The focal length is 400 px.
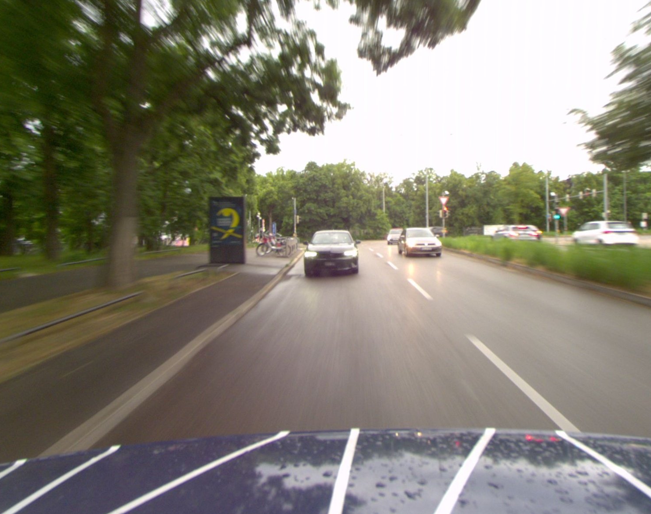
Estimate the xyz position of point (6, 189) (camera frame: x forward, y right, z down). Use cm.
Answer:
(2321, -1738, -379)

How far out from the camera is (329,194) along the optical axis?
67.5 m

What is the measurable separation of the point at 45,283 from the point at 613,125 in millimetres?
13945

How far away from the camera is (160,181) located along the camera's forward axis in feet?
63.6

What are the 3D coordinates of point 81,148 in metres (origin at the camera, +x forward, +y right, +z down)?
(15.01, -8.79, -3.98)

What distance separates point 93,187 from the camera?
15.4 meters

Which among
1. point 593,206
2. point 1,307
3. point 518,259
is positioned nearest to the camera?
point 1,307

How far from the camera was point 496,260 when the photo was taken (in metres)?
15.3

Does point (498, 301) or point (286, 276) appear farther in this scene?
point (286, 276)

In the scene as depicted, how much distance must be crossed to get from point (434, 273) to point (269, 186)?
58619mm

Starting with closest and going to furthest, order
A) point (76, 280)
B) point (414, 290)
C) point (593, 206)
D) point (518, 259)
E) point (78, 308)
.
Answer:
point (78, 308) < point (414, 290) < point (76, 280) < point (518, 259) < point (593, 206)

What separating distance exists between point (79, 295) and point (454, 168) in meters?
72.7

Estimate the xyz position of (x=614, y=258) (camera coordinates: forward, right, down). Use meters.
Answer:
(9.34, 7.12, 0.05)

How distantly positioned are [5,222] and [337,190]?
157 ft

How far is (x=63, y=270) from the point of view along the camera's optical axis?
13.6m

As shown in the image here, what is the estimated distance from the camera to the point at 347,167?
6757 centimetres

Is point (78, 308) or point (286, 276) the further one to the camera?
point (286, 276)

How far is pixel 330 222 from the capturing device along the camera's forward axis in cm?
6967

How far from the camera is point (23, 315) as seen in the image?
23.0 ft

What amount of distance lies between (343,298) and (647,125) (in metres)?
7.86

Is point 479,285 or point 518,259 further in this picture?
point 518,259

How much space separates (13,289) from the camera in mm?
10212

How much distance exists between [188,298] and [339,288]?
12.7ft
